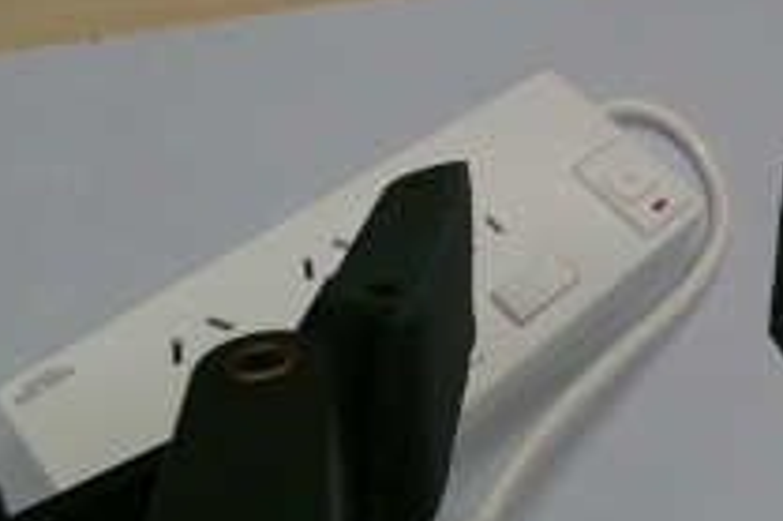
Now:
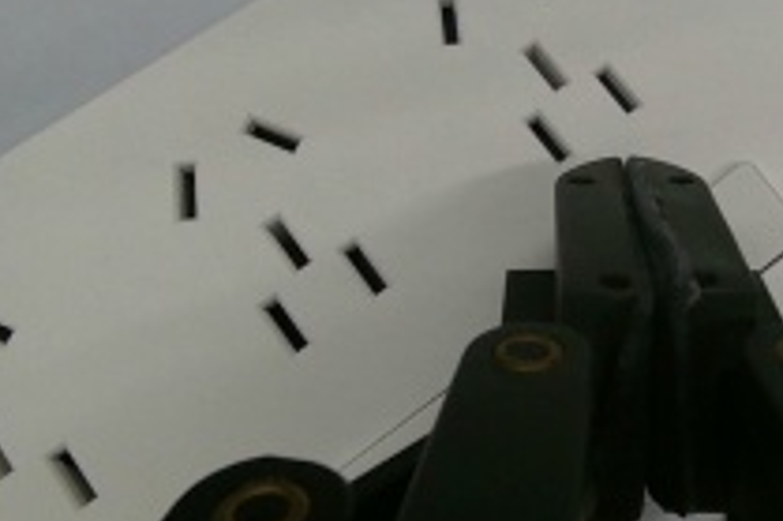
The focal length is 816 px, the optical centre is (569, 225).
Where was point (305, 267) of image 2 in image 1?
hidden
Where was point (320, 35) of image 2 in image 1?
[362, 207]
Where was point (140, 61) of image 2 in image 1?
[253, 233]
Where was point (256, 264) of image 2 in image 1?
hidden
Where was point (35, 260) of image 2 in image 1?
[243, 300]
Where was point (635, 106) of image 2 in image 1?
[503, 231]
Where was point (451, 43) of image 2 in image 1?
hidden
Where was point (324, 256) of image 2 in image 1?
hidden
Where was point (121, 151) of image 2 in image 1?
[277, 256]
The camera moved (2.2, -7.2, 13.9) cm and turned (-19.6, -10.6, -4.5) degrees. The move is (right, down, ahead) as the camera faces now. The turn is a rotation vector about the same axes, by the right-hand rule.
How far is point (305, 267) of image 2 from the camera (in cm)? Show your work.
Same point in image 1: hidden, so can't triangulate
Estimated depth ≈ 10.9 cm
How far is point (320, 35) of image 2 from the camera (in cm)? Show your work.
Same point in image 1: (362, 207)
Lens distortion: small
Without the rotation = (362, 207) rotated by (19.6, 10.6, 4.5) degrees = (523, -93)
Disparity in x = 523 - 320 = 203 px
Pixels from centre = 523 - 569 = -46 px
Depth = (focal length · move right - pixels from centre · move ahead) / disparity = (816 · 2.2 - (-46) · 13.9) / 203 = (1795.2 - (-639.4)) / 203 = 2434.6 / 203 = 12.0 cm
